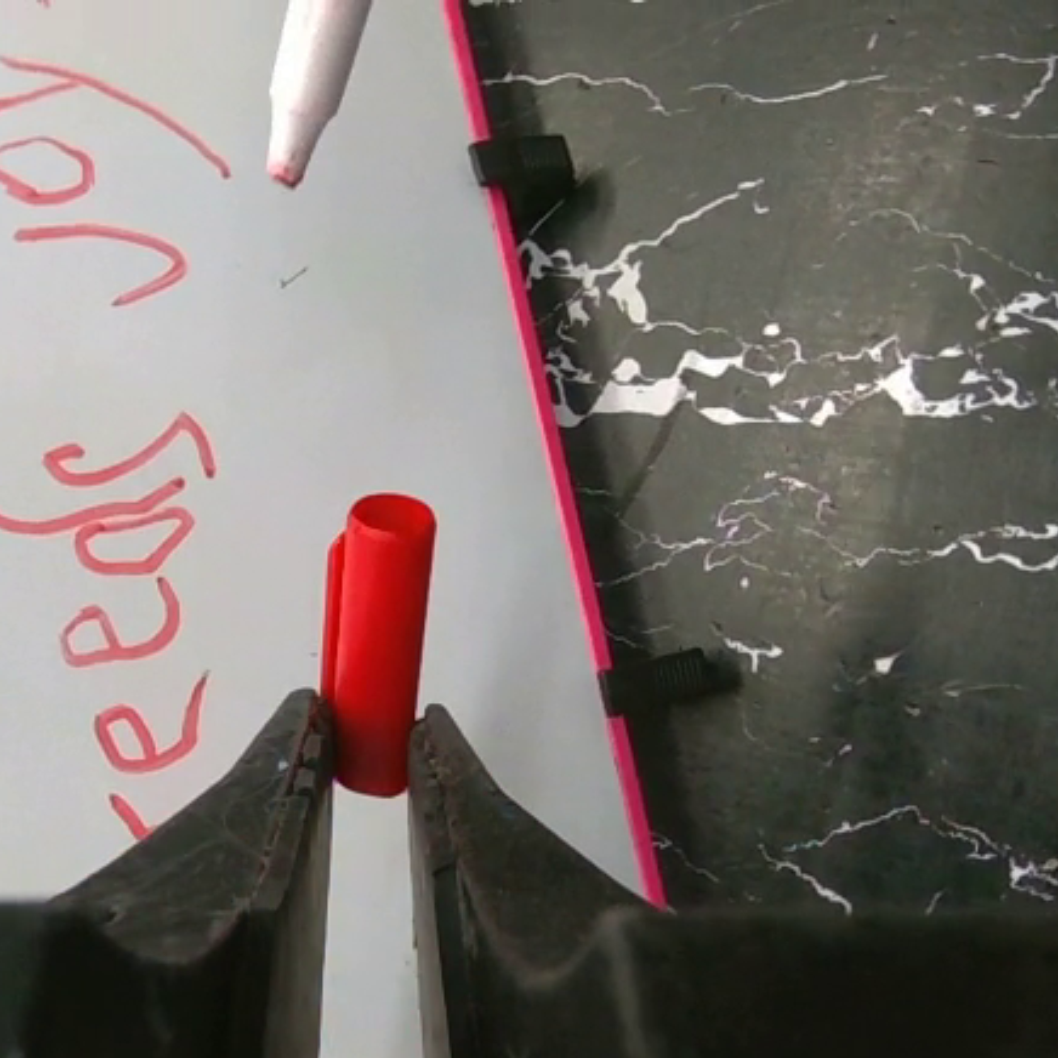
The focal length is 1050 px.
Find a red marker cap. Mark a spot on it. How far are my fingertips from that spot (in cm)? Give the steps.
Where the fingertips would meet: pixel (369, 718), depth ≈ 14.9 cm
Red marker cap: pixel (379, 636), depth ≈ 13.0 cm
Ahead = object depth − fingertip depth = 13.0 − 14.9 = -1.9 cm
Right of the fingertips ≈ 0.2 cm
Down from the fingertips ≈ -1.2 cm
Straight-line distance = √(ahead² + right² + down²) = √((-1.9)² + 0.2² + (-1.2)²) = 2.3 cm
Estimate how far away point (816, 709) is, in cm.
28.9
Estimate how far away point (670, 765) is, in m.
0.311
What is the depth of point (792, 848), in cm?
29.3
